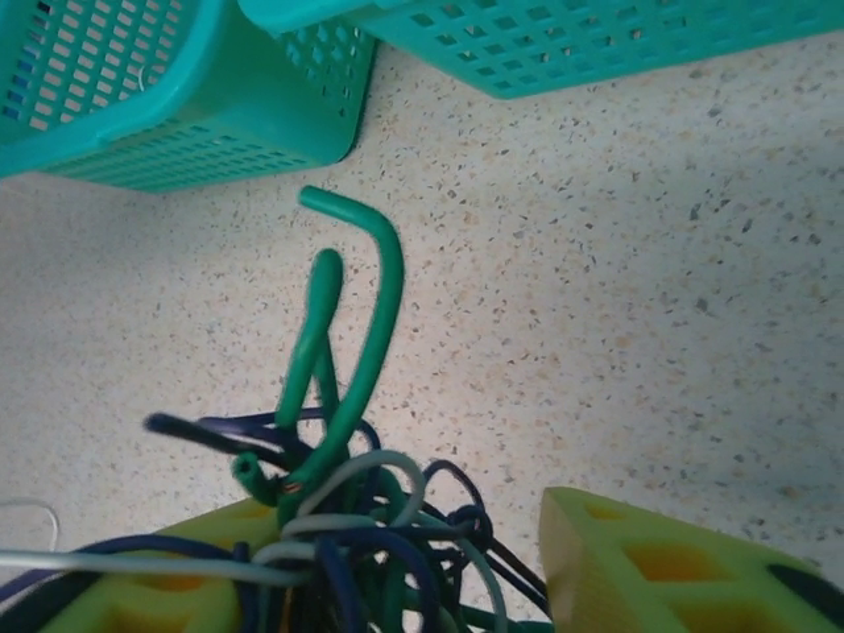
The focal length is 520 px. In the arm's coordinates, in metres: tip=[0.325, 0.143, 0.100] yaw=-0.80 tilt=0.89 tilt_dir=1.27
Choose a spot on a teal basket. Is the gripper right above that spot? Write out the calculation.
Teal basket: pixel (148, 95)
Spot straight below the gripper: (431, 513)
Error right in the image: about -0.103 m
Error up in the image: about 0.131 m
Image right, in the arm's axes = (cos(yaw), sin(yaw)) = (cos(-0.80), sin(-0.80)) = (0.697, -0.717)
Image up, in the arm's axes = (-sin(yaw), cos(yaw)) = (0.717, 0.697)
Move = error right * image right + error up * image up = -0.103 * (0.697, -0.717) + 0.131 * (0.717, 0.697) = (0.022, 0.165) m
New position = tip + move = (0.325, 0.143) + (0.022, 0.165) = (0.347, 0.308) m
Distance to move = sqrt(0.022^2 + 0.165^2) = 0.166 m
Lined up (within 0.02 m)? 0.166 >= 0.02, so no
